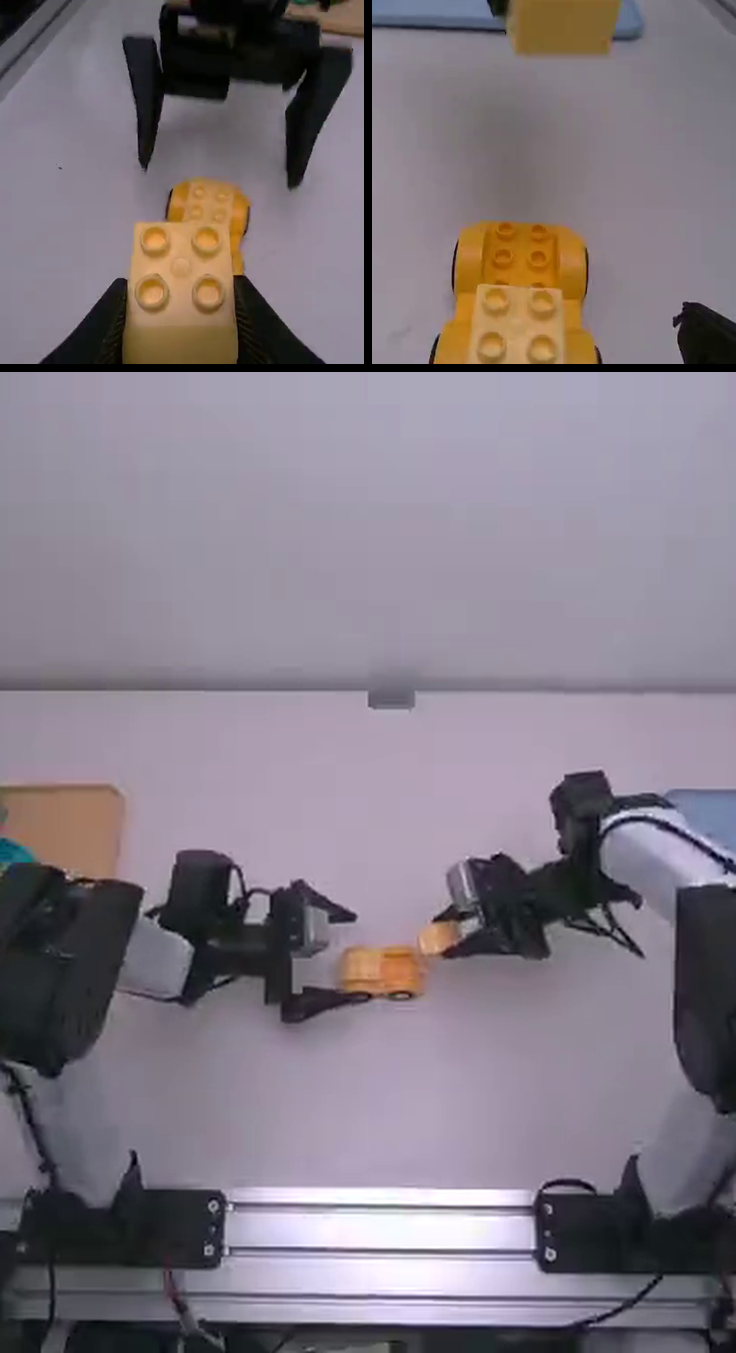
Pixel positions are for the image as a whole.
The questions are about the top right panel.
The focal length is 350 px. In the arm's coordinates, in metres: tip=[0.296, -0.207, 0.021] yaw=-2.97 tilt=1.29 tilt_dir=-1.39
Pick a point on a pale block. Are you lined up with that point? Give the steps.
Pale block: at (517, 353)
Spot straight below the gripper: (513, 358)
Offset right in the picture ≈ 0.001 m
Offset up in the picture ≈ 0.002 m
Picture right, in the arm's axes = (cos(yaw), sin(yaw)) = (cos(-2.97), sin(-2.97)) = (-0.985, -0.171)
Picture up, in the arm's axes = (-sin(yaw), cos(yaw)) = (0.171, -0.985)
Move = offset right × picture right + offset up × picture up = 0.001 × (-0.985, -0.171) + 0.002 × (0.171, -0.985) = (-0.001, -0.002) m
New position = tip + move = (0.296, -0.207) + (-0.001, -0.002) = (0.295, -0.209) m
Distance to move = √((-0.001)² + (-0.002)²) = 0.002 m
Lined up (within 0.02 m)? 0.002 < 0.02, so yes
